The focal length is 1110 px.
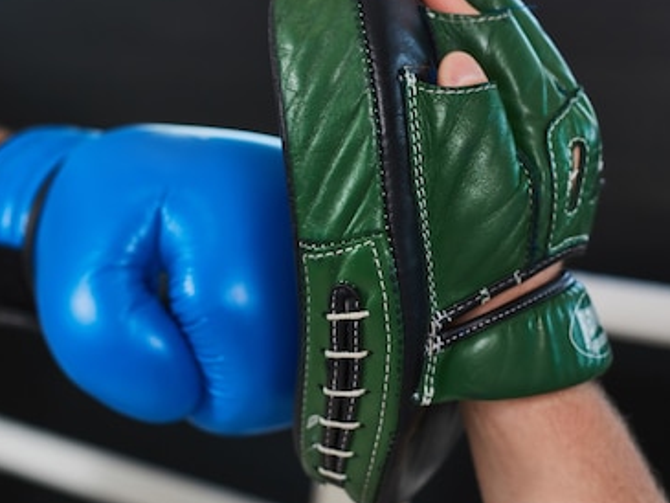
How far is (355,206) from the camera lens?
532 mm

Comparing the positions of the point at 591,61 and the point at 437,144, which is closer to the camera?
the point at 437,144

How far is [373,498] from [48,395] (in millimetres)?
928

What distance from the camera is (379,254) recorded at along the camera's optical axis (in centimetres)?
54

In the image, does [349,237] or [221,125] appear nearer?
[349,237]

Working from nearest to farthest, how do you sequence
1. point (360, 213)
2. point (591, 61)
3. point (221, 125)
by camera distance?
1. point (360, 213)
2. point (591, 61)
3. point (221, 125)

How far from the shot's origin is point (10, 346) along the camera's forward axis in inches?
57.3

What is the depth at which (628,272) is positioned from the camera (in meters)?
1.02

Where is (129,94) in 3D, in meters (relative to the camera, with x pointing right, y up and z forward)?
(-0.25, 0.19, 1.32)

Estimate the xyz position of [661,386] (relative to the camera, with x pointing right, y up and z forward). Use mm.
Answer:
(282, -117, 994)

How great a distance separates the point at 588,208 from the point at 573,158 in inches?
1.4

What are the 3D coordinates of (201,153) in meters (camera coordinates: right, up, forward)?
(-0.07, 0.05, 0.61)

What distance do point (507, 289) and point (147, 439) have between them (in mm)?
870

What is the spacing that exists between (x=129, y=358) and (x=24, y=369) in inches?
36.5

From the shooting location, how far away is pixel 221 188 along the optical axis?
60 centimetres

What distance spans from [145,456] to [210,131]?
0.80 m

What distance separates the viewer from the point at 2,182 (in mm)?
663

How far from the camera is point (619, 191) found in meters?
1.00

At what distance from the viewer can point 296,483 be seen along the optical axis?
1.23 meters

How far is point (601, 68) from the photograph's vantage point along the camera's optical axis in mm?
991

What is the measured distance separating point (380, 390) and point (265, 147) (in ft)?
0.54

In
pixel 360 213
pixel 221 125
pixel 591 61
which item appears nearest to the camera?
pixel 360 213
